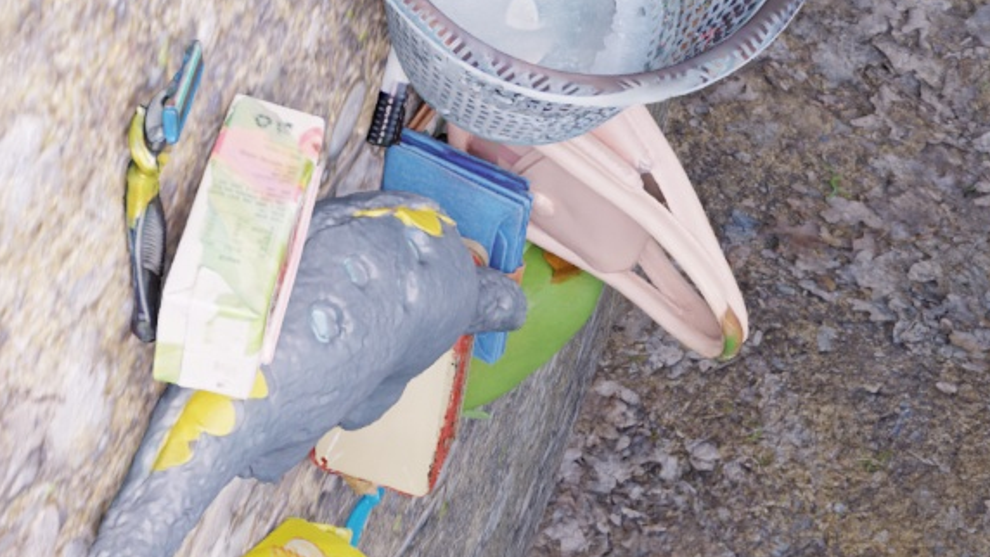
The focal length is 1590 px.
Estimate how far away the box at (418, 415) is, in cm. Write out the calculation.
Opposite edges: (312, 461), (473, 342)
Real size ≈ 12.2 cm
Size in the image = √((473 - 312)² + (461 - 342)²) = 200 px
Distance from the camera = focal length · real size / size in the image = 1590 · 12.2 / 200 = 97.0 cm
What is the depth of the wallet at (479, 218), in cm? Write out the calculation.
Opposite edges: (389, 146), (503, 354)
Real size ≈ 14.8 cm
Size in the image = √((503 - 389)² + (354 - 146)²) = 237 px
Distance from the camera = focal length · real size / size in the image = 1590 · 14.8 / 237 = 99.3 cm
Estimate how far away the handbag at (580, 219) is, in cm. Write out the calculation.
Opposite edges: (448, 127), (746, 337)
Real size ≈ 23.1 cm
Size in the image = √((746 - 448)² + (337 - 127)²) = 365 px
Distance from the camera = focal length · real size / size in the image = 1590 · 23.1 / 365 = 100.6 cm
